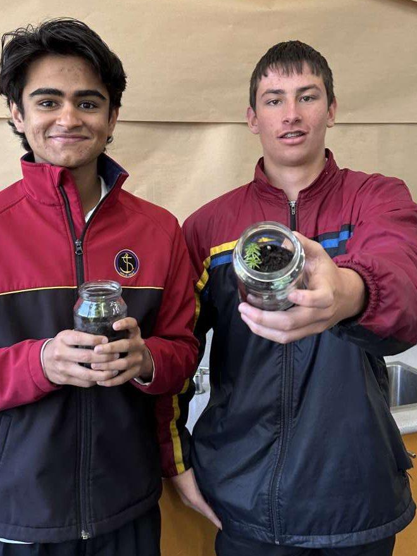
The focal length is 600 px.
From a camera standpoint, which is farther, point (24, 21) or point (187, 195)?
point (187, 195)

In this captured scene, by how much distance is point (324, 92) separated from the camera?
1.06 metres

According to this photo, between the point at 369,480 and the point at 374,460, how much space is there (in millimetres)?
33

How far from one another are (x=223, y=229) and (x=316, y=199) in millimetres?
180

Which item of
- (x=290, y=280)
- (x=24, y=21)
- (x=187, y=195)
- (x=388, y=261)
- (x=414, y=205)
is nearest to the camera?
(x=290, y=280)

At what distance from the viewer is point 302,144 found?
1.03 metres

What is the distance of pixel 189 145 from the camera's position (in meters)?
1.59

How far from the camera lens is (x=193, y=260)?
1.15 meters

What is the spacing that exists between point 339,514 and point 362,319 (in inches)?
17.2

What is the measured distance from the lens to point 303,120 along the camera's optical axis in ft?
3.39

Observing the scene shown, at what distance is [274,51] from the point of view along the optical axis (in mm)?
1080

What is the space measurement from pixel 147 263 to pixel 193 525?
1.91ft

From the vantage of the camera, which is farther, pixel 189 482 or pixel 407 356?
pixel 407 356

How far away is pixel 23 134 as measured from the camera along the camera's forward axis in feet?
3.25

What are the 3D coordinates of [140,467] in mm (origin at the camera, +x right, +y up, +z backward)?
(-110, -302, -969)

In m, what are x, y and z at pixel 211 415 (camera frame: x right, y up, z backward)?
(0.00, -0.25, -1.10)

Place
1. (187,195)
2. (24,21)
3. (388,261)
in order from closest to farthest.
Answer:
(388,261), (24,21), (187,195)

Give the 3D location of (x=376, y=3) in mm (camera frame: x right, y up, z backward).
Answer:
(473, 774, -1651)

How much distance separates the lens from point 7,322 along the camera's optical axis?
2.95 ft

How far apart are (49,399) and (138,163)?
808mm

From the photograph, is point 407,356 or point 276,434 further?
point 407,356

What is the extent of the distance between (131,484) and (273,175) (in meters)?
0.59

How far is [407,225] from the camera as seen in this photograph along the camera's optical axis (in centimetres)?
96
